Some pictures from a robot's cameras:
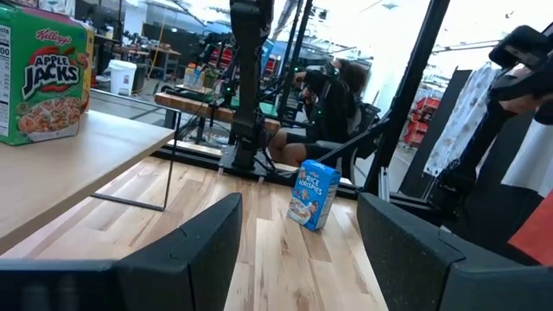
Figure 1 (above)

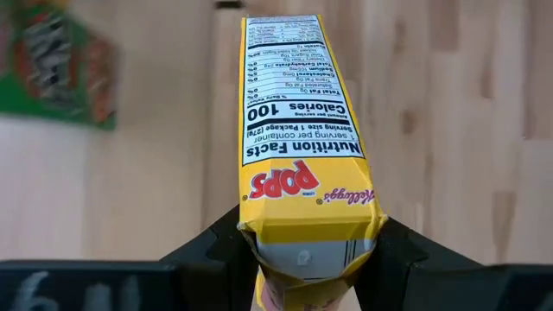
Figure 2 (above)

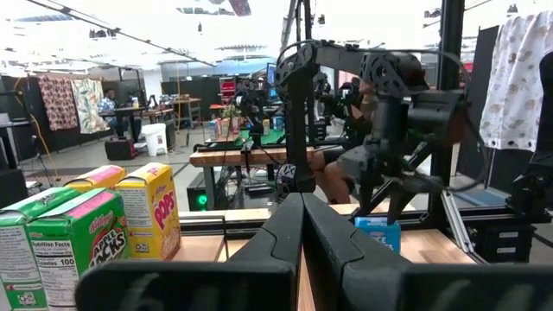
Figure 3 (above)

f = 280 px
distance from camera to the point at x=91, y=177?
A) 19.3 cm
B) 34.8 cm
B) 34.8 cm

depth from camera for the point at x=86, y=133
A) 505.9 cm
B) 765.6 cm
A) 505.9 cm

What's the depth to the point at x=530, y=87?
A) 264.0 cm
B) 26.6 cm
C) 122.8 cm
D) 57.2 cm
A) 264.0 cm

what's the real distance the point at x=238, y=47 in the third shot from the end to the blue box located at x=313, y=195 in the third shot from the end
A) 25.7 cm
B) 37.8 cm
B) 37.8 cm

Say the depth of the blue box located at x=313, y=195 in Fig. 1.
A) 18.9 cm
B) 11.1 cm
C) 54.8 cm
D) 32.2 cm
C) 54.8 cm

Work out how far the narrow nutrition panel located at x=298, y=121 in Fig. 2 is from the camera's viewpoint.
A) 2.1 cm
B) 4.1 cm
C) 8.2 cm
C) 8.2 cm

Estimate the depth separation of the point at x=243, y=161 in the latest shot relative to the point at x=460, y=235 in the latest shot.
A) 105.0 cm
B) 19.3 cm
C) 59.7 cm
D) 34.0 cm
A) 105.0 cm

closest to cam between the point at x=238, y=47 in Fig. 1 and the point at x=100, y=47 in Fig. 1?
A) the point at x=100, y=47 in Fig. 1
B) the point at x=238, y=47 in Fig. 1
B) the point at x=238, y=47 in Fig. 1

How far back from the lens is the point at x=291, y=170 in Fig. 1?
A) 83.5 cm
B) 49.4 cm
A) 83.5 cm

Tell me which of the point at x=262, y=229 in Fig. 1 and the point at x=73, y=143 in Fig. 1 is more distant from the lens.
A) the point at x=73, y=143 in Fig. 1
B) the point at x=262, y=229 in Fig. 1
B) the point at x=262, y=229 in Fig. 1

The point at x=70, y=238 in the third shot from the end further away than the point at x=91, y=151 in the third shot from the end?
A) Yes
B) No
A) Yes

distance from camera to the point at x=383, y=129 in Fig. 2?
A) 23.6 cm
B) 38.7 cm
B) 38.7 cm

